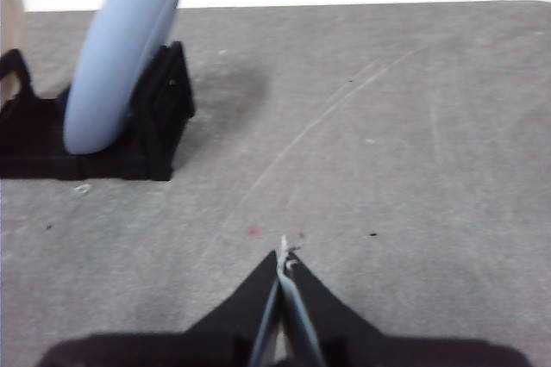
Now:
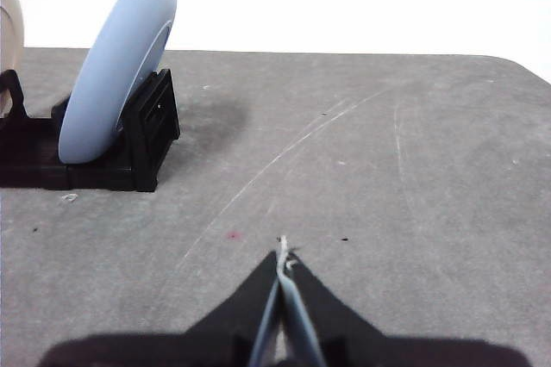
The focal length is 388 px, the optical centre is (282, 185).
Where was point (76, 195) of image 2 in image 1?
[89, 186]
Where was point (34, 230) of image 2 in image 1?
[48, 228]
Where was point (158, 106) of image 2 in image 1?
[169, 83]
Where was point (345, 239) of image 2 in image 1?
[373, 234]
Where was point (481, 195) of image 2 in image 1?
[528, 177]
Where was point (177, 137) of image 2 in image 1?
[192, 115]
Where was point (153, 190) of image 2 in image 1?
[168, 179]
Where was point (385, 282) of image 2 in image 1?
[417, 286]
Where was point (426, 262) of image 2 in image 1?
[464, 262]
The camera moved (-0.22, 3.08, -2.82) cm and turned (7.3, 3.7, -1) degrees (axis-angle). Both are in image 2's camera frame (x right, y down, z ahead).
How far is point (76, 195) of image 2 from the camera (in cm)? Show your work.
Same point in image 1: (89, 186)
Lens distortion: small
With the camera's turn undone = (89, 186) rotated by (-7.3, -3.7, 1) degrees = (54, 233)
Parallax in y = 233 - 195 = 38 px
Pixels from centre = 233 - 185 = 48 px
Depth = (focal length · move down - pixels from centre · move ahead) / parallax = (388 · 3.08 - 48 · (-2.82)) / 38 = (1195.04 - (-135.36)) / 38 = 1330.4 / 38 = 35.0 cm
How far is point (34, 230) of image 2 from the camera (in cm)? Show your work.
Same point in image 1: (48, 228)
Lens distortion: small
With the camera's turn undone = (48, 228) rotated by (-7.3, -3.7, 1) degrees = (5, 277)
Parallax in y = 277 - 230 = 47 px
Pixels from centre = 277 - 185 = 92 px
Depth = (focal length · move down - pixels from centre · move ahead) / parallax = (388 · 3.08 - 92 · (-2.82)) / 47 = (1195.04 - (-259.44)) / 47 = 1454.48 / 47 = 30.9 cm
